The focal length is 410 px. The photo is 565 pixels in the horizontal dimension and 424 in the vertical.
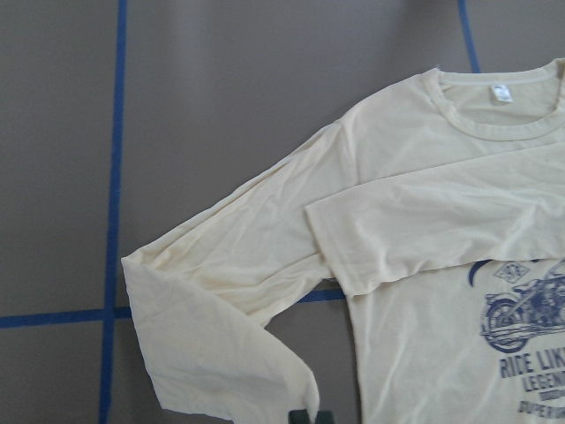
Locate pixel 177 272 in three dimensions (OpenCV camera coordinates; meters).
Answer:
(-0.098, 0.053, 0.378)

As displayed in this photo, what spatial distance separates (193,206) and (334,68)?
22.0cm

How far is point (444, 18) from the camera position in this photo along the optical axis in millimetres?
493

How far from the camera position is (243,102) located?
437mm

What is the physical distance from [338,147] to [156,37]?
0.234m

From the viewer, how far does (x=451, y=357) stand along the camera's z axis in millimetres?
376

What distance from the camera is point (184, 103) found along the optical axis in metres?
0.431

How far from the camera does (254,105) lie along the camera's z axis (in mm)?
438

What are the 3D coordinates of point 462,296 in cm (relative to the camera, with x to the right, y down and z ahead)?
(17.3, 7.9, 39.7)

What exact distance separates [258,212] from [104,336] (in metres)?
0.177

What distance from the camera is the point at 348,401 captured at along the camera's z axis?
1.196 ft

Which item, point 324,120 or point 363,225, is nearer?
point 363,225

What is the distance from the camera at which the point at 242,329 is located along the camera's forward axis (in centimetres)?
26.1

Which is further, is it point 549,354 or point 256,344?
point 549,354

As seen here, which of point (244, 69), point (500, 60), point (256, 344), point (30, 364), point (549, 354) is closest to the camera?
point (256, 344)

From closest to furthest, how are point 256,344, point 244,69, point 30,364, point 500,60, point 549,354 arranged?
point 256,344 → point 30,364 → point 549,354 → point 244,69 → point 500,60

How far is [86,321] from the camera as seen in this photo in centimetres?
36.2

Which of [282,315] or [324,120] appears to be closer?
[282,315]

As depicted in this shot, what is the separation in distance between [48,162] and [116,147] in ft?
0.215

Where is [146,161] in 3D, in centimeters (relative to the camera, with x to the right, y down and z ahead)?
(-13.6, -5.3, 41.0)

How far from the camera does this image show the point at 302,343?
37.4 cm

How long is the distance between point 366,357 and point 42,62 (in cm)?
44.2

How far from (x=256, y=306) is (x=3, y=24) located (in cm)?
40.6
